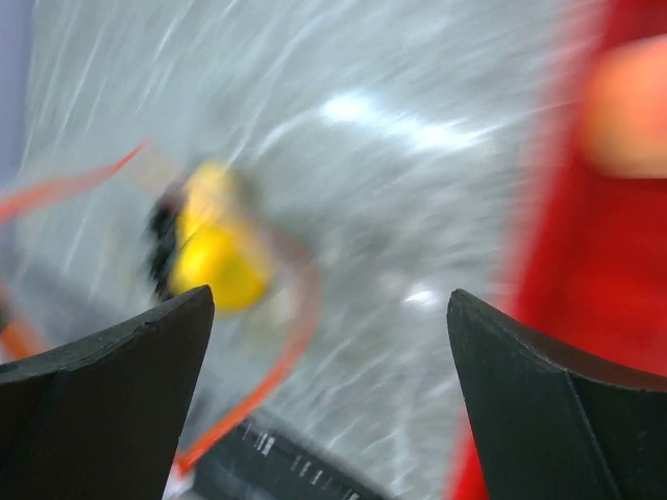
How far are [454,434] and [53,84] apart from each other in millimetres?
594

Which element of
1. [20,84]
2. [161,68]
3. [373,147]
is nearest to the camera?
[373,147]

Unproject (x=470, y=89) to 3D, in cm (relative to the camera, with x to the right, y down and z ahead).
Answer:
(9.3, -11.5, 29.4)

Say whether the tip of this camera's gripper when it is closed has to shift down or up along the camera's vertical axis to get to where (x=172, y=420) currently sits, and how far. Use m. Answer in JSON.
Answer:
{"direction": "down", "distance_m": 0.031}

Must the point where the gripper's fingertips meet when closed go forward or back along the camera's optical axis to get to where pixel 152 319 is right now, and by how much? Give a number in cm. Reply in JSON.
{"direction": "back", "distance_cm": 4.0}

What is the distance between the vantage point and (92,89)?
469mm

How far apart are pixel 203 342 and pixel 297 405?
0.273 meters

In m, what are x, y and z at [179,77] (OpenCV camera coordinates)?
(-0.164, -0.172, 0.410)

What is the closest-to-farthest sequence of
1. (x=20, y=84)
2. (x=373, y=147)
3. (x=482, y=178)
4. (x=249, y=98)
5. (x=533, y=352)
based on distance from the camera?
(x=533, y=352)
(x=482, y=178)
(x=373, y=147)
(x=249, y=98)
(x=20, y=84)

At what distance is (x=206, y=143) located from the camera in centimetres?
40.4

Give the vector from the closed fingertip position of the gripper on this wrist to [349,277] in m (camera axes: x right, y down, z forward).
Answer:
(0.012, 0.007, 0.202)

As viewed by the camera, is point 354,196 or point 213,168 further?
point 213,168

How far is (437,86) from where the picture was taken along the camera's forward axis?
0.997 feet

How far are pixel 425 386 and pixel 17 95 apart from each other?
0.624m

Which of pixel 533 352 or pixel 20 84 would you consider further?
pixel 20 84

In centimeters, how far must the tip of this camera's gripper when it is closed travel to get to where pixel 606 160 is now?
18.8

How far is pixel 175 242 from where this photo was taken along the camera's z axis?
383 mm

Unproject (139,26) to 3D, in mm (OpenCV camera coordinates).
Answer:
(-214, -234, 428)

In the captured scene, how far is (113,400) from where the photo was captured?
87 millimetres

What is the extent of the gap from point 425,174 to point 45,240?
0.516 m

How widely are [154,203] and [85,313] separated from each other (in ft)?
0.639

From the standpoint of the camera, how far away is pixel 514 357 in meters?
0.090

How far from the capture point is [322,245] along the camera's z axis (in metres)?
0.359

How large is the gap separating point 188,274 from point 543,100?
310mm

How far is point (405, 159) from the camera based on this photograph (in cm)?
32.0

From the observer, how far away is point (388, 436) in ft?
1.152

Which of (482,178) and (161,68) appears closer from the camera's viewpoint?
(482,178)
